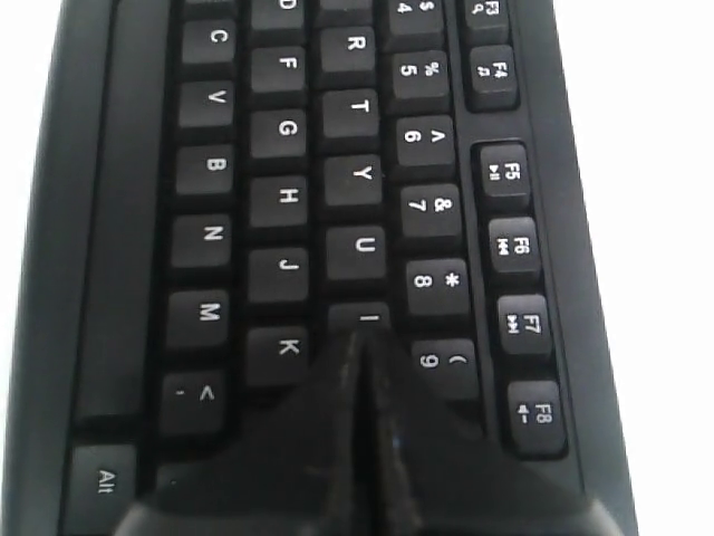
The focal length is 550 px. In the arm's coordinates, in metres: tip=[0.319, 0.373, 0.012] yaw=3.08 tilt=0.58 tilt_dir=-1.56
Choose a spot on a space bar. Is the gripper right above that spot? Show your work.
Space bar: pixel (113, 360)
Going straight down, the gripper lands at: (363, 399)
Offset right in the picture ~ -0.059 m
Offset up in the picture ~ 0.007 m
Picture right, in the arm's axes = (cos(yaw), sin(yaw)) = (cos(3.08), sin(3.08)) = (-0.998, 0.062)
Picture up, in the arm's axes = (-sin(yaw), cos(yaw)) = (-0.062, -0.998)
Move = offset right * picture right + offset up * picture up = -0.059 * (-0.998, 0.062) + 0.007 * (-0.062, -0.998) = (0.058, -0.011) m
Target = tip + move = (0.319, 0.373) + (0.058, -0.011) = (0.377, 0.362) m
Distance to move = sqrt(0.058**2 + (-0.011)**2) = 0.059 m
Lined up (within 0.02 m)? 0.059 >= 0.02, so no
